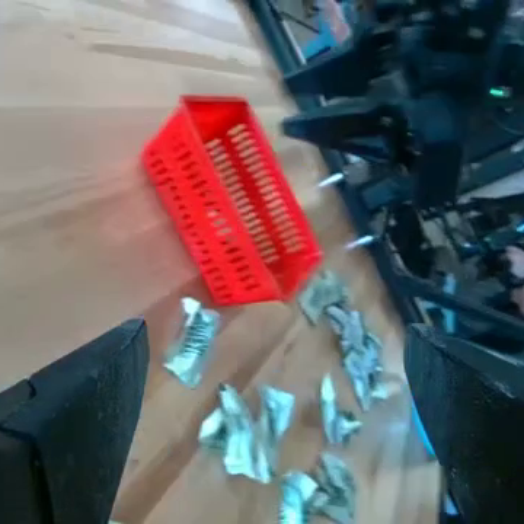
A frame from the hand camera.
Ignoring sideways offset, the red basket at (232, 226) is ahead of the fingertips along the approach axis by 210mm.
With respect to the fingers, the red basket at (232, 226) is located on the left.
